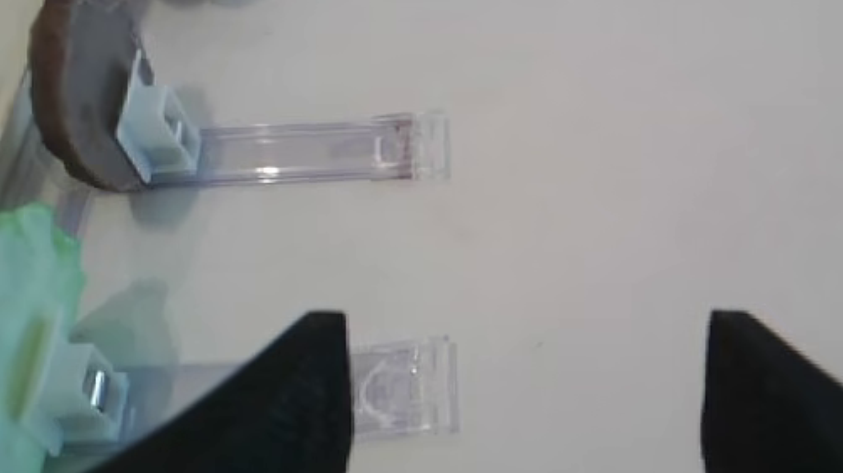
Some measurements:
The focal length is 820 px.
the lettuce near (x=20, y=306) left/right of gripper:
left
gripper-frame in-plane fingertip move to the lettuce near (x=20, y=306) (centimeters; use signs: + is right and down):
[-17.2, 7.1]
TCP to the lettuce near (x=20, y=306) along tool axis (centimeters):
14.5
